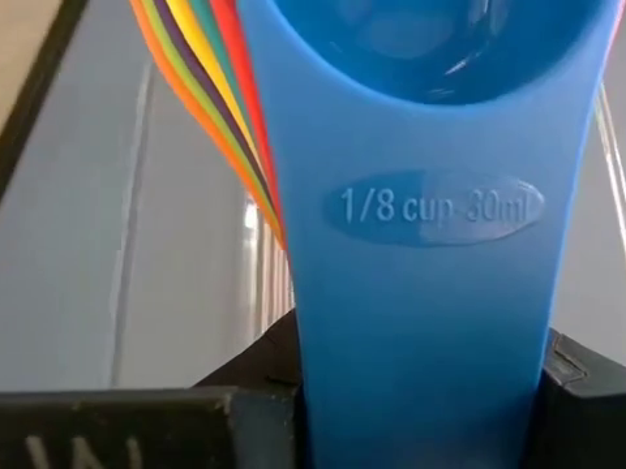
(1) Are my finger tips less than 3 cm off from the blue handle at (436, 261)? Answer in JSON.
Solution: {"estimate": false}
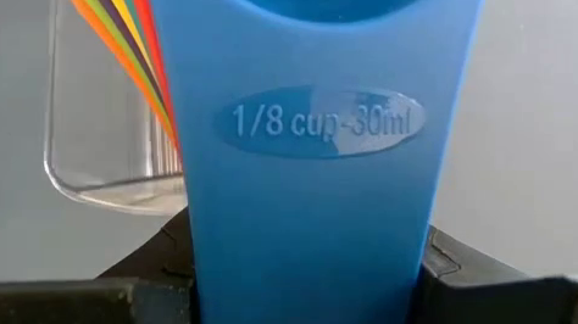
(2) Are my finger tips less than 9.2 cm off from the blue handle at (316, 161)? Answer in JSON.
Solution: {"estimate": true}
